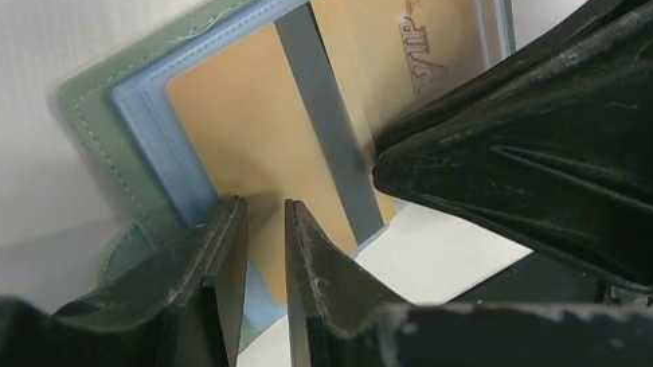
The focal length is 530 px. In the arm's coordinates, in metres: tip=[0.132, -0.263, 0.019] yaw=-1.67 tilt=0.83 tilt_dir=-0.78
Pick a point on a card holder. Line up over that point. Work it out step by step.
Card holder: pixel (129, 136)
Spot straight below the gripper: (243, 194)
Error right in the picture ≈ -0.032 m
Error up in the picture ≈ 0.022 m
Picture right, in the arm's axes = (cos(yaw), sin(yaw)) = (cos(-1.67), sin(-1.67)) = (-0.099, -0.995)
Picture up, in the arm's axes = (-sin(yaw), cos(yaw)) = (0.995, -0.099)
Move = error right × picture right + error up × picture up = -0.032 × (-0.099, -0.995) + 0.022 × (0.995, -0.099) = (0.025, 0.030) m
Target = tip + move = (0.132, -0.263) + (0.025, 0.030) = (0.157, -0.233) m
Distance to move = √(0.025² + 0.030²) = 0.039 m
Already lined up (within 0.02 m)? 0.039 ≥ 0.02, so no
